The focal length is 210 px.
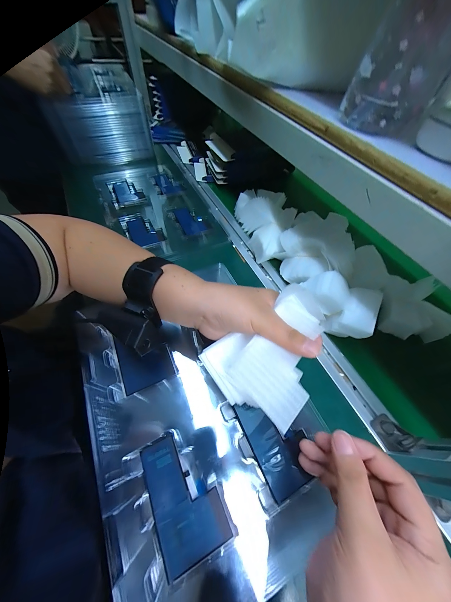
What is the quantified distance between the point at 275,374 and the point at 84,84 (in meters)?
0.78

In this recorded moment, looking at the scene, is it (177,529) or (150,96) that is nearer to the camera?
(177,529)

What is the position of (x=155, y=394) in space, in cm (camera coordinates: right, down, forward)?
(-9.0, 12.0, 26.8)

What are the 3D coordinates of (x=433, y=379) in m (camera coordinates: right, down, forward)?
(0.523, 0.198, 0.527)

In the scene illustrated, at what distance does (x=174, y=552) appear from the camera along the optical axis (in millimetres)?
177

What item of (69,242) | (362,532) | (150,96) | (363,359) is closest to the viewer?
(362,532)

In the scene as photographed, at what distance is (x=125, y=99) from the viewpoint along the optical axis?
0.51m

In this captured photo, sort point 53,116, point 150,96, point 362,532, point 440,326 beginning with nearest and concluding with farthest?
point 362,532
point 440,326
point 53,116
point 150,96

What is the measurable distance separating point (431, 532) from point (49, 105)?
0.83 meters

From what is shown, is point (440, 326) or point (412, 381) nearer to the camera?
point (440, 326)

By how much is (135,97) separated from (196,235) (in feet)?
1.33

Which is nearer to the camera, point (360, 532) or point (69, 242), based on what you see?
point (360, 532)

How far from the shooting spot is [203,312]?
0.20 meters

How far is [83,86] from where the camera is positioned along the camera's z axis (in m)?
0.51

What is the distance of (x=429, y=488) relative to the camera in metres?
0.22

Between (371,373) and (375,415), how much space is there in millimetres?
430

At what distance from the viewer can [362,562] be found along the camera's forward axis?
122mm

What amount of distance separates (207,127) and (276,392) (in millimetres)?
859

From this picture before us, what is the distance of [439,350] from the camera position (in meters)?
0.53

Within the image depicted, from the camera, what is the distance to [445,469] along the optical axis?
0.20m

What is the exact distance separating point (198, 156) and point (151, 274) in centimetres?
57.2

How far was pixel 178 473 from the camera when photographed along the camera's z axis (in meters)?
0.20

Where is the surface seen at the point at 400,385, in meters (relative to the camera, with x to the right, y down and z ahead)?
(0.484, 0.232, 0.578)
